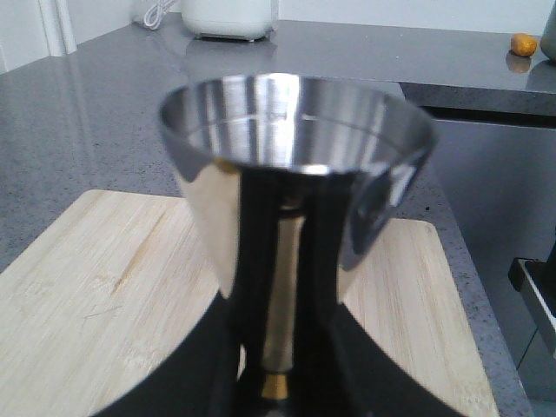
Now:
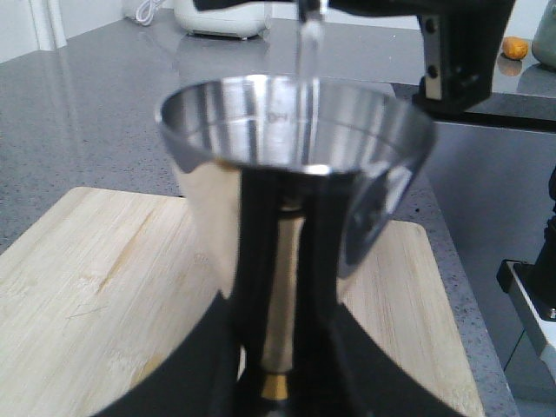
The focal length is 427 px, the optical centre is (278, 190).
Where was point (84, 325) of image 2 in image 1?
[100, 324]
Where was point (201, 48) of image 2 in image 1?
[208, 51]
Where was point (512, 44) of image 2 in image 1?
[520, 41]
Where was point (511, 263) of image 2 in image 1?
[522, 261]
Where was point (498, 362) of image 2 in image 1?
[510, 360]
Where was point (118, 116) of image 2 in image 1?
[129, 120]
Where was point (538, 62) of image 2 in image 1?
[547, 58]
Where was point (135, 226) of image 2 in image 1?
[147, 227]
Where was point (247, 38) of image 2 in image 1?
[254, 40]
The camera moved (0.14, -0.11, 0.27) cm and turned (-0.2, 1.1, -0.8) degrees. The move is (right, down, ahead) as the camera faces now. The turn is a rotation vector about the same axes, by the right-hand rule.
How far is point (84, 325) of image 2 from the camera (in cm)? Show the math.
Same point in image 1: (100, 324)
Lens distortion: small
With the camera's turn undone = (100, 324) rotated by (0.2, -1.1, 0.8) degrees = (89, 321)
Shift in x = 89 - 84 = 5 px, too small to triangulate
Estimated depth: about 22.9 cm
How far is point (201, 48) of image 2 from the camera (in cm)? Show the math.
Same point in image 1: (208, 51)
Lens distortion: small
With the camera's turn undone = (208, 51) rotated by (0.2, -1.1, 0.8) degrees = (201, 48)
Shift in x = 201 - 201 = 0 px, too small to triangulate
Estimated depth: about 86.2 cm
